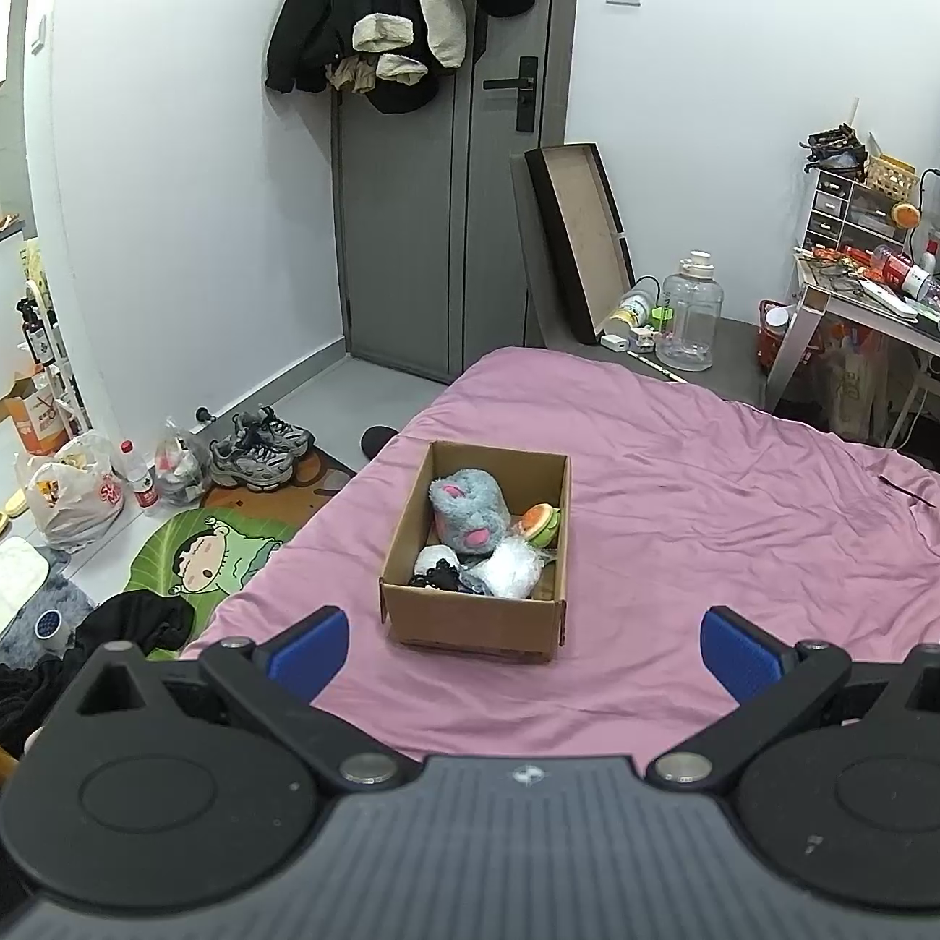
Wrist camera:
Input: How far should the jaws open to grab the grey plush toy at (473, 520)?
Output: 7.5 cm
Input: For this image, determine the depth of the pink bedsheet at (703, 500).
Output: 67.1 cm
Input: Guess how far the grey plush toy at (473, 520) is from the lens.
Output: 53.8 cm
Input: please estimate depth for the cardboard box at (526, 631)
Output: 45.7 cm
